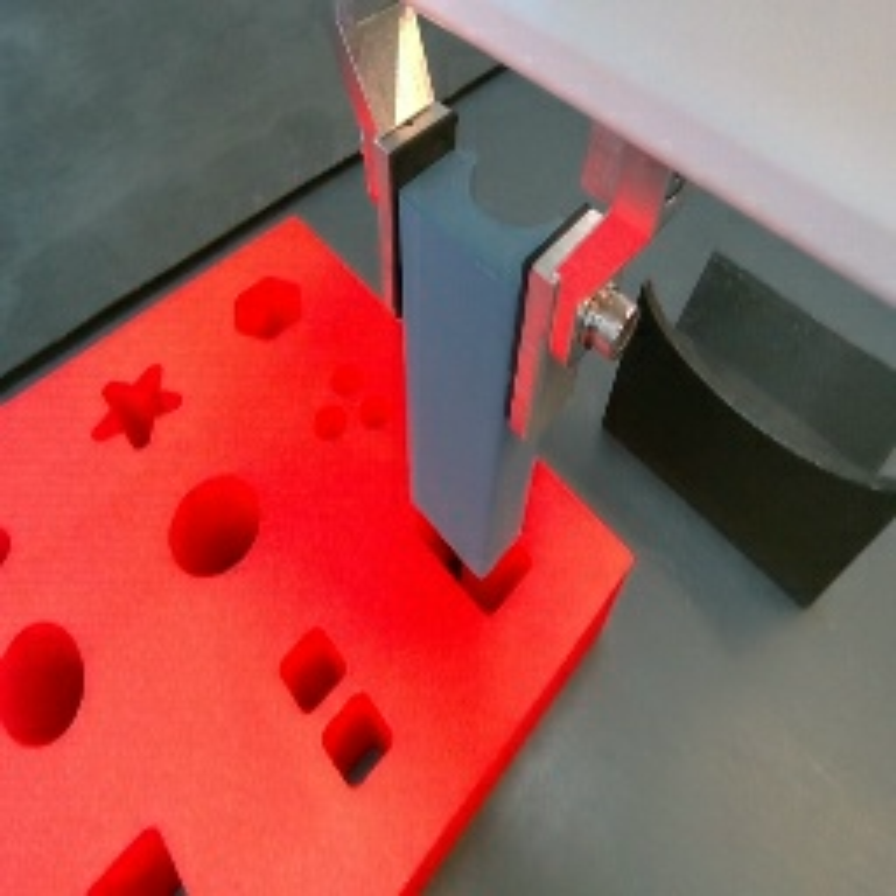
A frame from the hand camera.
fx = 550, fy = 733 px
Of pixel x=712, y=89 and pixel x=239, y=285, pixel x=239, y=285 is lower.
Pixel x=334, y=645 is 1.9 in above the table.
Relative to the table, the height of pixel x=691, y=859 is 0.0 in.
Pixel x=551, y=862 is 0.0 in above the table.
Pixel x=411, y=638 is 1.9 in above the table.
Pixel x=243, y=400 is 1.9 in above the table.
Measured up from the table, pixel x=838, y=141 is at 8.0 in.
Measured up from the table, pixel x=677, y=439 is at 1.0 in.
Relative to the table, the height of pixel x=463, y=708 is 1.9 in.
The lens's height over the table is 9.2 in.
